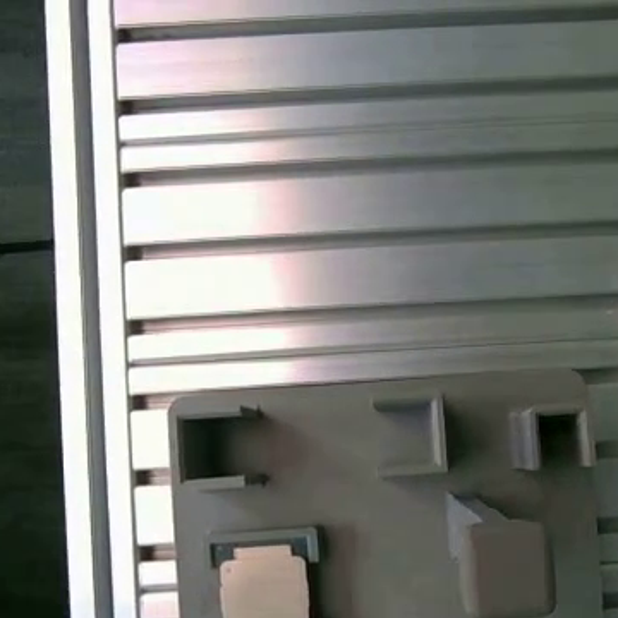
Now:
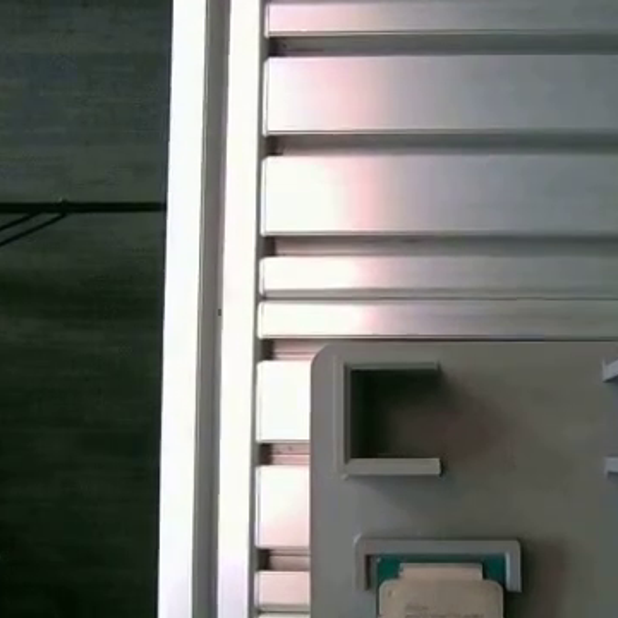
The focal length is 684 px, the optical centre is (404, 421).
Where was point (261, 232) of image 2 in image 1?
[127, 318]
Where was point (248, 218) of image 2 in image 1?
[116, 308]
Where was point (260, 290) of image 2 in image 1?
[129, 360]
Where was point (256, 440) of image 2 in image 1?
[133, 468]
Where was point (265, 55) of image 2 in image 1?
[122, 187]
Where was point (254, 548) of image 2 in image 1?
[137, 546]
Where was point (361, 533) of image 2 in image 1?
[210, 528]
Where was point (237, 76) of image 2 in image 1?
[102, 203]
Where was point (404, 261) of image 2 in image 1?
[234, 332]
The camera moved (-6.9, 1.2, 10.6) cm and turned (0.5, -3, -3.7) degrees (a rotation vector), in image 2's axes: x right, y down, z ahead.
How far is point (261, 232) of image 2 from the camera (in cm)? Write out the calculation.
Same point in image 1: (127, 318)
Lens distortion: small
Corrected for the turn = (127, 318) rotated by (-0.5, 3, 3.7) degrees = (175, 310)
Parallax in x = 175 - 261 = -86 px
Pixels from centre = 175 - 404 = -229 px
Depth = (focal length * move right - pixels from centre * move ahead) / parallax = (684 * (-6.9) - (-229) * 10.6) / (-86) = (-4719.6 - (-2427.4)) / (-86) = -2292.2 / (-86) = 26.7 cm
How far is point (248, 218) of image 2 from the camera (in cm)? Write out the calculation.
Same point in image 1: (116, 308)
Lens distortion: small
Corrected for the turn = (116, 308) rotated by (-0.5, 3, 3.7) degrees = (165, 300)
Parallax in x = 165 - 248 = -83 px
Pixels from centre = 165 - 404 = -239 px
Depth = (focal length * move right - pixels from centre * move ahead) / parallax = (684 * (-6.9) - (-239) * 10.6) / (-83) = (-4719.6 - (-2533.4)) / (-83) = -2186.2 / (-83) = 26.3 cm
